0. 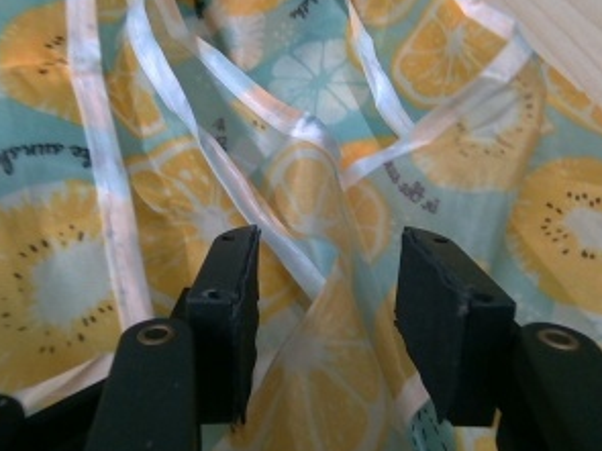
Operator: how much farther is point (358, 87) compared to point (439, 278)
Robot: Approx. 9.5 cm
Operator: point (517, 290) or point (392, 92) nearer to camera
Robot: Point (517, 290)
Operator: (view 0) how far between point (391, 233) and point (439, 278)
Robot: Approx. 5.9 cm
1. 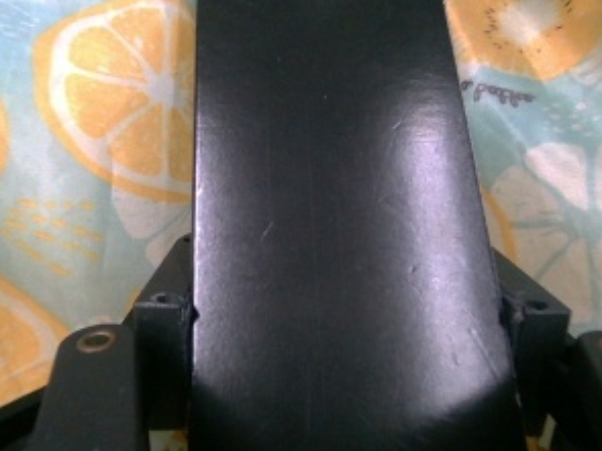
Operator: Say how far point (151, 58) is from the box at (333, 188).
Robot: Approx. 9.6 cm
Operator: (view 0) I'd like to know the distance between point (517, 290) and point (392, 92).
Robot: Approx. 8.6 cm
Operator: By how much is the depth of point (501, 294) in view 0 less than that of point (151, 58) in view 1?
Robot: 7.0 cm
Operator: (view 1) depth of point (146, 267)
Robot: Approx. 12.5 cm
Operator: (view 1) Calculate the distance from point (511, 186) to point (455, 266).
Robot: Approx. 7.1 cm
